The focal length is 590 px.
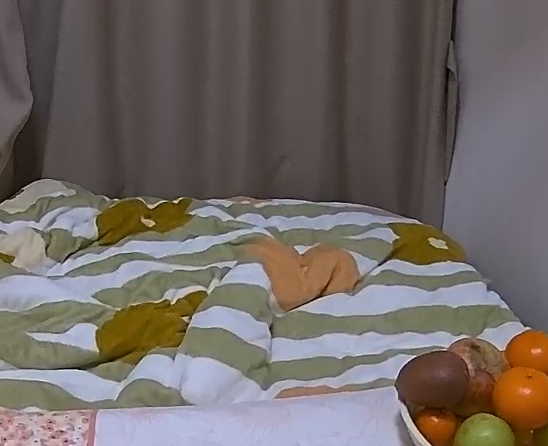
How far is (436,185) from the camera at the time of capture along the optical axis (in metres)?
1.622

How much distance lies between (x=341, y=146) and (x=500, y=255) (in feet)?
1.834

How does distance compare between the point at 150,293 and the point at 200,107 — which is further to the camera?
the point at 200,107

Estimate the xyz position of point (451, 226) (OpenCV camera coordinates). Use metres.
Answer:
(0.489, -0.008, 1.589)

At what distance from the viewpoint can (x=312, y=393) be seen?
2.524 feet

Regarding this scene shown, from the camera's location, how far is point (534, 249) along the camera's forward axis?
1.239 meters

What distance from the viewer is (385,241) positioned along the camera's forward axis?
1.278m

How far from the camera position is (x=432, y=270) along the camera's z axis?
3.935 feet

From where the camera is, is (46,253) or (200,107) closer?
(46,253)

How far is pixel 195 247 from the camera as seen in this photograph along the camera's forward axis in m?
1.216

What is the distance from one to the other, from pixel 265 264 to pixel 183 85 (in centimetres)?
65.1

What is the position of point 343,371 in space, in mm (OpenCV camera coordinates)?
(106, 218, 860)

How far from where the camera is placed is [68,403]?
739 mm

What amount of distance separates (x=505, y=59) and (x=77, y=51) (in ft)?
3.335

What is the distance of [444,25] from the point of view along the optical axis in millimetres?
1489

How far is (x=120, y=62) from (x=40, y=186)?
0.378 m

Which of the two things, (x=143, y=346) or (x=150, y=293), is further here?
(x=150, y=293)
